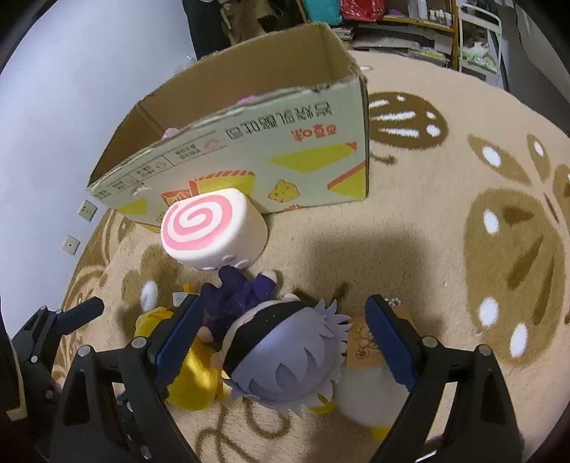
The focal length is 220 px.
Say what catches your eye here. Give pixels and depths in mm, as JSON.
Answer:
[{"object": "open cardboard box", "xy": [285, 164], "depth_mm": 134}, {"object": "pink-swirl white squishy roll", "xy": [210, 228], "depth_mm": 144}, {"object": "paper tag", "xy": [363, 346], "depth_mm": 104}]

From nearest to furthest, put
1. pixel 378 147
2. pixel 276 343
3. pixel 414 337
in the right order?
pixel 414 337 < pixel 276 343 < pixel 378 147

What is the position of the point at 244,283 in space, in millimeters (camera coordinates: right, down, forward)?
(-28, 33, 150)

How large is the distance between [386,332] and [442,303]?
77mm

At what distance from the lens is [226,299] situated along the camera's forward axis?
0.141 meters

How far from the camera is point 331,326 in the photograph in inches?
4.85

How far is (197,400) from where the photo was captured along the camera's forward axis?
11.1cm

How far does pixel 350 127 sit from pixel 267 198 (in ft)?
0.288

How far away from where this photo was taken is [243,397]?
5.24 inches

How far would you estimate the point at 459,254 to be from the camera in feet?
0.417

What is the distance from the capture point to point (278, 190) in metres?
0.160

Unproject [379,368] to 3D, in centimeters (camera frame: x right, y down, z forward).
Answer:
(4.5, 6.3, 8.4)

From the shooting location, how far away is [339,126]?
10.4 centimetres

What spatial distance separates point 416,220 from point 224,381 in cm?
17.5

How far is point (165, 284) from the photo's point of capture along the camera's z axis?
0.200m

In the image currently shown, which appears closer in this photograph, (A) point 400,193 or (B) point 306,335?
(B) point 306,335

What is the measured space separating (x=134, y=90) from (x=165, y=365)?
3.973 ft

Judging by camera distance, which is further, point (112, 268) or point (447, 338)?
point (112, 268)
